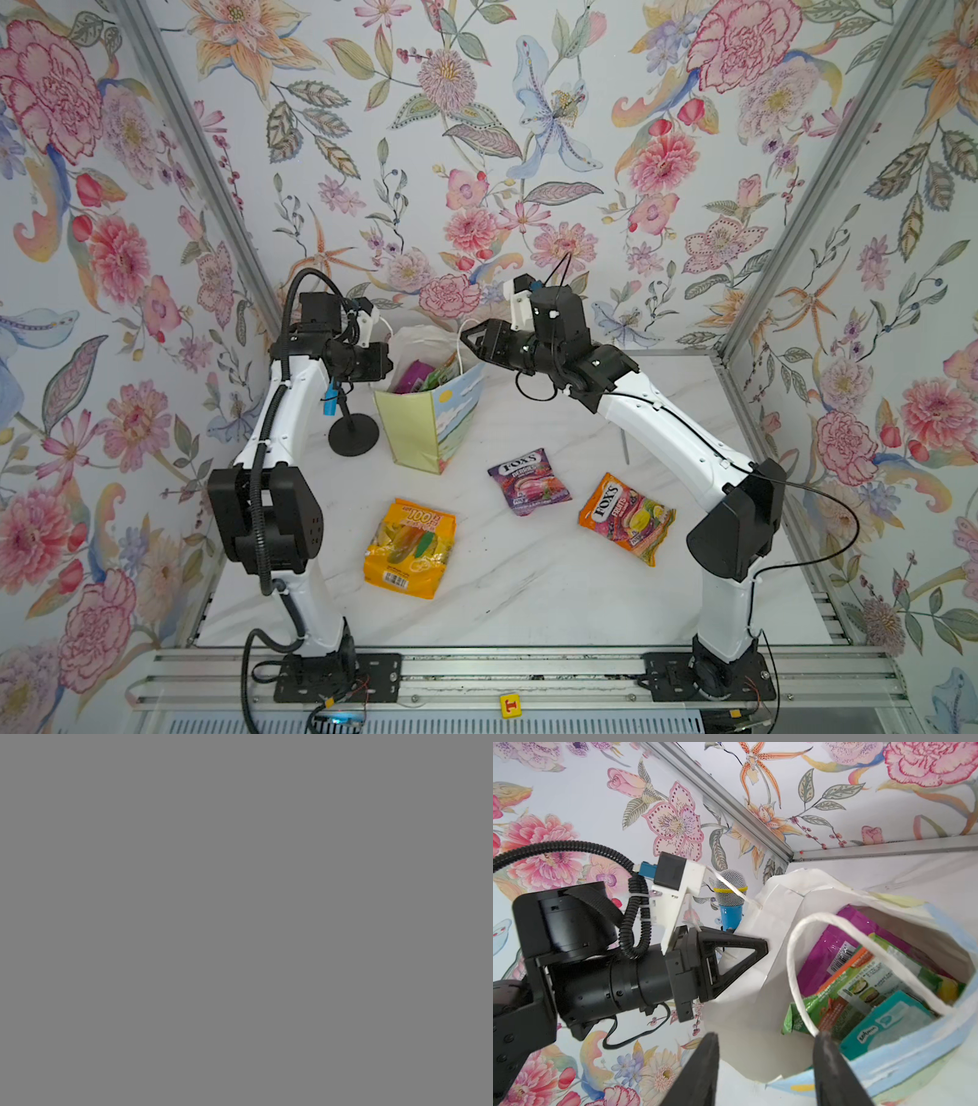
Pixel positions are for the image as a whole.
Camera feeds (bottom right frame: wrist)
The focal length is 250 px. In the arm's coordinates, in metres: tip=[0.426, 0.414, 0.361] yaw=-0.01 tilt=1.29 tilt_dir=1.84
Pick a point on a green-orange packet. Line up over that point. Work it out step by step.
Green-orange packet: pixel (852, 986)
Spot straight below the gripper: (973, 1100)
Gap right in the picture ≈ -0.026 m
Gap up in the picture ≈ 0.076 m
Picture right, in the arm's axes = (cos(yaw), sin(yaw)) = (cos(-0.01), sin(-0.01)) = (1.000, -0.010)
Picture up, in the arm's axes = (-sin(yaw), cos(yaw)) = (0.010, 1.000)
Move = gap right × picture right + gap up × picture up = -0.026 × (1.000, -0.010) + 0.076 × (0.010, 1.000) = (-0.025, 0.076) m
New position = tip + move = (0.426, 0.414) + (-0.025, 0.076) = (0.401, 0.490) m
Distance to move = √((-0.025)² + 0.076²) = 0.080 m
Already lined up (within 0.02 m)? 0.080 ≥ 0.02, so no
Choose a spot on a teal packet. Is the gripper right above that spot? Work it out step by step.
Teal packet: pixel (887, 1020)
Spot straight below the gripper: (973, 1100)
Gap right in the picture ≈ -0.009 m
Gap up in the picture ≈ 0.048 m
Picture right, in the arm's axes = (cos(yaw), sin(yaw)) = (cos(-0.01), sin(-0.01)) = (1.000, -0.010)
Picture up, in the arm's axes = (-sin(yaw), cos(yaw)) = (0.010, 1.000)
Move = gap right × picture right + gap up × picture up = -0.009 × (1.000, -0.010) + 0.048 × (0.010, 1.000) = (-0.009, 0.048) m
New position = tip + move = (0.426, 0.414) + (-0.009, 0.048) = (0.417, 0.462) m
Distance to move = √((-0.009)² + 0.048²) = 0.049 m
Lined up (within 0.02 m)? 0.049 ≥ 0.02, so no
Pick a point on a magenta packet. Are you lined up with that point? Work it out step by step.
Magenta packet: pixel (826, 950)
Spot straight below the gripper: (973, 1100)
Gap right in the picture ≈ -0.069 m
Gap up in the picture ≈ 0.149 m
Picture right, in the arm's axes = (cos(yaw), sin(yaw)) = (cos(-0.01), sin(-0.01)) = (1.000, -0.010)
Picture up, in the arm's axes = (-sin(yaw), cos(yaw)) = (0.010, 1.000)
Move = gap right × picture right + gap up × picture up = -0.069 × (1.000, -0.010) + 0.149 × (0.010, 1.000) = (-0.068, 0.150) m
New position = tip + move = (0.426, 0.414) + (-0.068, 0.150) = (0.358, 0.564) m
Distance to move = √((-0.068)² + 0.150²) = 0.165 m
Lined up (within 0.02 m)? 0.165 ≥ 0.02, so no
